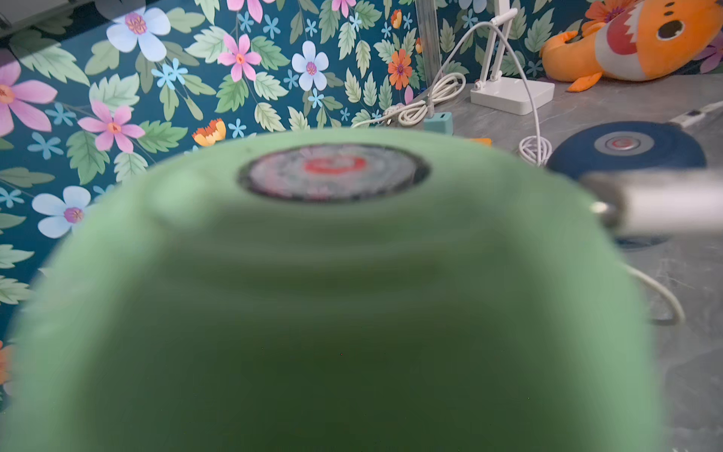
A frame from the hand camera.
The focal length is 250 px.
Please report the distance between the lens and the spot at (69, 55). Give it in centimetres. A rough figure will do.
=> 35 centimeters
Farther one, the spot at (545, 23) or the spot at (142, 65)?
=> the spot at (545, 23)
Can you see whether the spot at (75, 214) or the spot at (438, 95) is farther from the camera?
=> the spot at (438, 95)
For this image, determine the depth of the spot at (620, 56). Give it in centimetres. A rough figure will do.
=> 40 centimeters
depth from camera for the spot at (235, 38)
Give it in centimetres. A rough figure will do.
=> 45 centimeters
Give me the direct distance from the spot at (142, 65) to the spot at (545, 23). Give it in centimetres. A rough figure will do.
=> 75 centimeters
